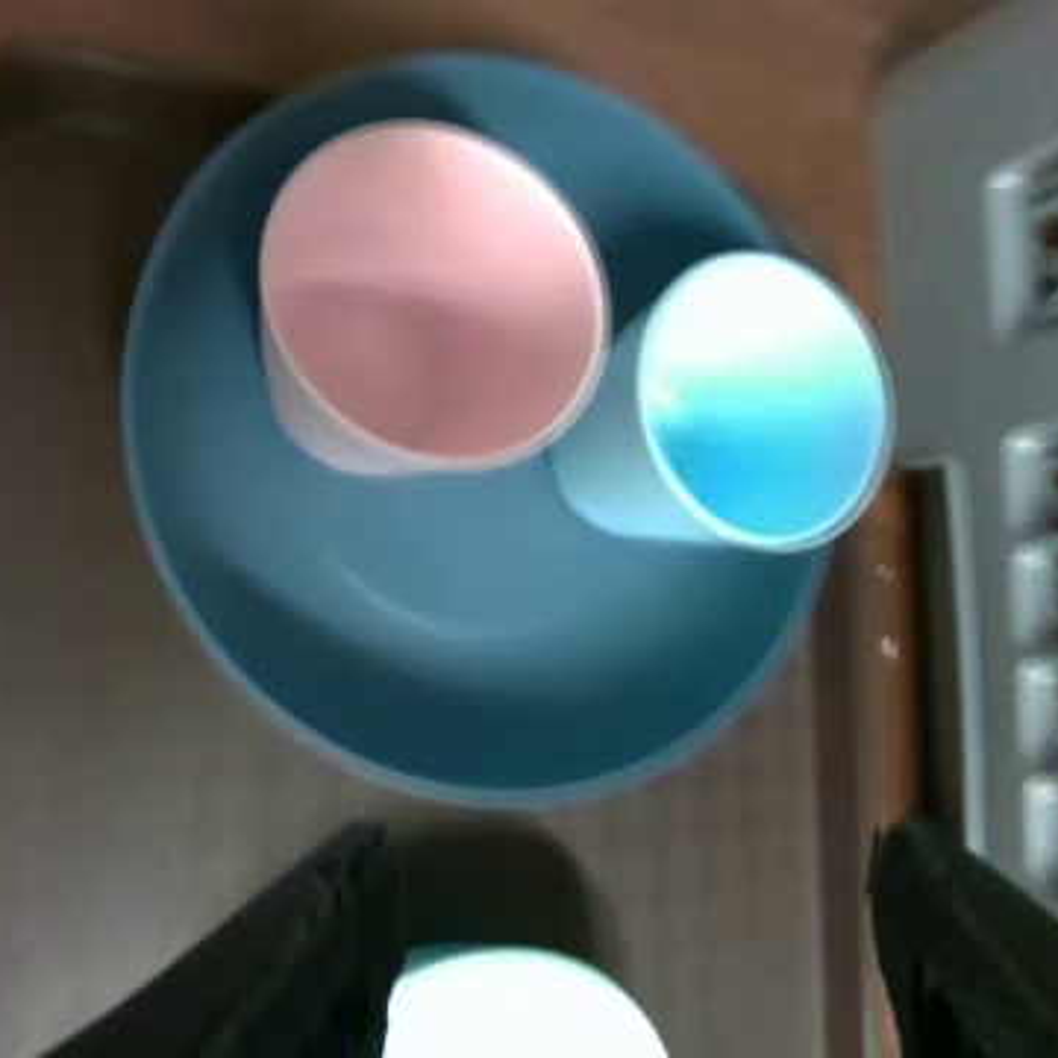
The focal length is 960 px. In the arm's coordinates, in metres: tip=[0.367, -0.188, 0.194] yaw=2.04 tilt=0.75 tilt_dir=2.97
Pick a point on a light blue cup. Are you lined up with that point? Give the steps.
Light blue cup: at (724, 451)
Spot straight below the gripper: (314, 739)
Gap right in the image ≈ 0.120 m
Gap up in the image ≈ 0.084 m
Image right, in the arm's axes = (cos(yaw), sin(yaw)) = (cos(2.04), sin(2.04)) = (-0.452, 0.892)
Image up, in the arm's axes = (-sin(yaw), cos(yaw)) = (-0.892, -0.452)
Move = gap right · image right + gap up · image up = 0.120 · (-0.452, 0.892) + 0.084 · (-0.892, -0.452) = (-0.129, 0.069) m
New position = tip + move = (0.367, -0.188) + (-0.129, 0.069) = (0.238, -0.119) m
Distance to move = √((-0.129)² + 0.069²) = 0.146 m
Lined up (within 0.02 m)? 0.146 ≥ 0.02, so no
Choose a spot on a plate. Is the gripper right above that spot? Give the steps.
Plate: at (501, 650)
Spot straight below the gripper: (314, 739)
Gap right in the image ≈ 0.062 m
Gap up in the image ≈ 0.021 m
Image right, in the arm's axes = (cos(yaw), sin(yaw)) = (cos(2.04), sin(2.04)) = (-0.452, 0.892)
Image up, in the arm's axes = (-sin(yaw), cos(yaw)) = (-0.892, -0.452)
Move = gap right · image right + gap up · image up = 0.062 · (-0.452, 0.892) + 0.021 · (-0.892, -0.452) = (-0.047, 0.046) m
New position = tip + move = (0.367, -0.188) + (-0.047, 0.046) = (0.320, -0.142) m
Distance to move = √((-0.047)² + 0.046²) = 0.066 m
Lined up (within 0.02 m)? 0.066 ≥ 0.02, so no
